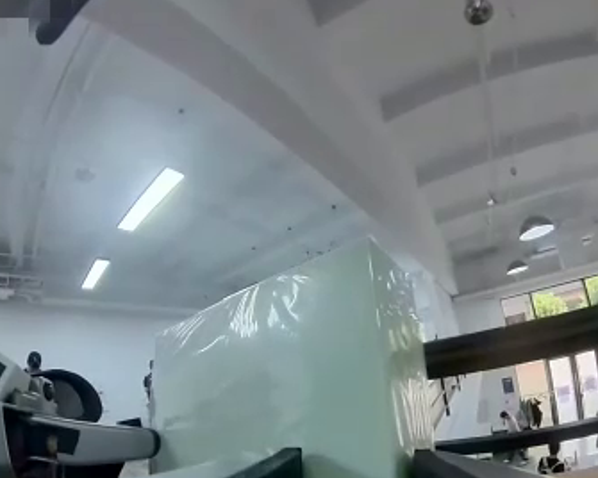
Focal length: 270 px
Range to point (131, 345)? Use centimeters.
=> Looks like 520 centimeters.
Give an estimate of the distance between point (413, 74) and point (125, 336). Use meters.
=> 6.67 meters or so.
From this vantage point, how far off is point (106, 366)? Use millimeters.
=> 4609 millimeters, roughly.
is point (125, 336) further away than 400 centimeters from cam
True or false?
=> true
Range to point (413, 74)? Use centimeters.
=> Looks like 290 centimeters.
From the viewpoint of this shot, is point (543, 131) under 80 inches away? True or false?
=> false
